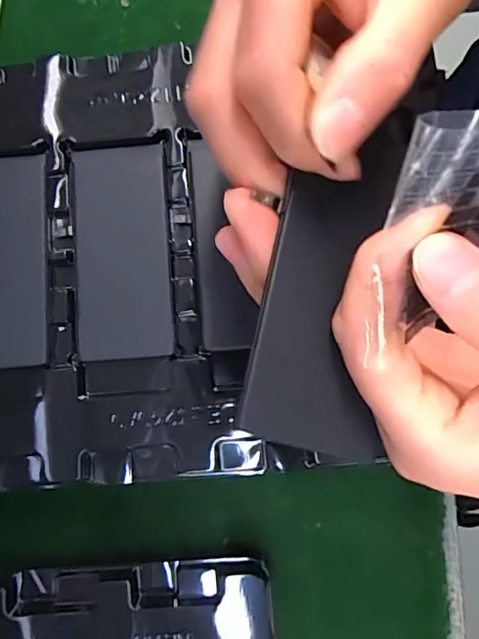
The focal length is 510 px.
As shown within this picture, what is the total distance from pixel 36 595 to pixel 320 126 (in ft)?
0.85

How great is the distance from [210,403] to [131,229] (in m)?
0.10

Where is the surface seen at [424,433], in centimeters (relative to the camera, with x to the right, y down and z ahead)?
(5.0, 3.0, 14.7)

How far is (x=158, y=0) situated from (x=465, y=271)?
31.6 cm

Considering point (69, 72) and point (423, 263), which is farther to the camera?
point (69, 72)

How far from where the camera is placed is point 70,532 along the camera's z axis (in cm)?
28.7

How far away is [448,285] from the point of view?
0.14 meters

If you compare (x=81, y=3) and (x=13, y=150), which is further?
(x=81, y=3)

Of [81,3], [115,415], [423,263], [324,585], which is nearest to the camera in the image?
[423,263]

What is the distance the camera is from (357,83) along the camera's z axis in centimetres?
13.2

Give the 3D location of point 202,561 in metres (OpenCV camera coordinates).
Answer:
(-0.020, 0.123, 0.273)

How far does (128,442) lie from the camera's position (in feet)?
0.78

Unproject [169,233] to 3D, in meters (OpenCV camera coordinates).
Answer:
(-0.036, -0.044, 0.255)

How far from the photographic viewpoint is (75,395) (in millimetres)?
239

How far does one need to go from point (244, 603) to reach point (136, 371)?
0.12m

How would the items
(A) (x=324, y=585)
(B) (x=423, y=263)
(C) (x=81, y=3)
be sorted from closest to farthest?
(B) (x=423, y=263) → (A) (x=324, y=585) → (C) (x=81, y=3)

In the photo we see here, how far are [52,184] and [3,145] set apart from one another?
0.03 meters

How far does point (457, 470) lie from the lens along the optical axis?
149mm

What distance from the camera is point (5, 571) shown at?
0.877 feet

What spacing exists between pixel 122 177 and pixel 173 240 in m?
0.04

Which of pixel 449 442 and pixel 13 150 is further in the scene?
pixel 13 150

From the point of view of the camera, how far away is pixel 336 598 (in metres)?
0.28

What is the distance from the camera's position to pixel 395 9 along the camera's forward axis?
5.27 inches
